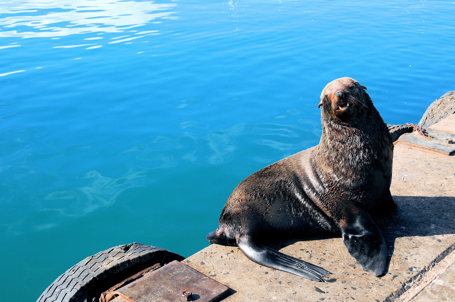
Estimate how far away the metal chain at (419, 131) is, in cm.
503.5
